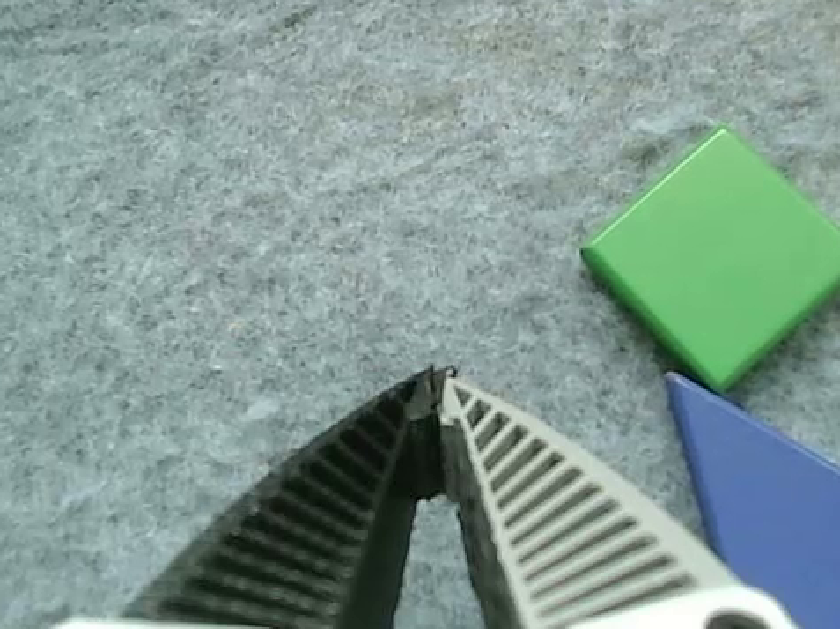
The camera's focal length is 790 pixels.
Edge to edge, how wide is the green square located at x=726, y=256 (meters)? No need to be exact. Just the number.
0.04

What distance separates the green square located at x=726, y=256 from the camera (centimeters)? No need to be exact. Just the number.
14

